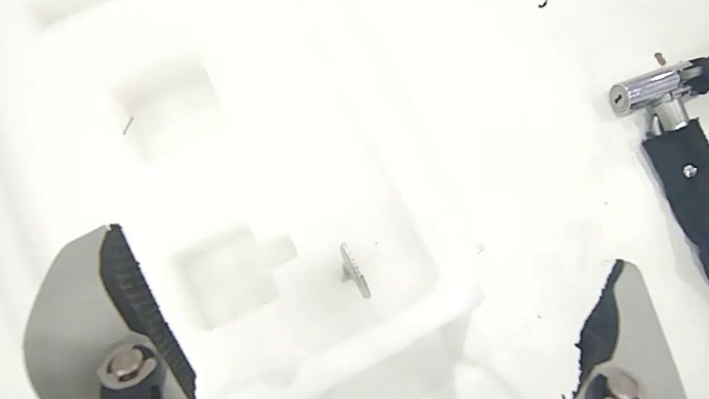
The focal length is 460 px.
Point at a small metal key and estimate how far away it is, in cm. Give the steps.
Pixel: (352, 270)
Endpoints: (340, 254), (365, 298)
Apparent size = √((365 − 340)² + (298 − 254)²) = 51 px
Actual size ≈ 2.5 cm
Depth = focal length × actual size ÷ apparent size = 460 × 2.5 ÷ 51 = 22.5 cm
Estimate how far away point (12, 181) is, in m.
0.219
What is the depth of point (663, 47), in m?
0.284
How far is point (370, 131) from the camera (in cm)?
23.4
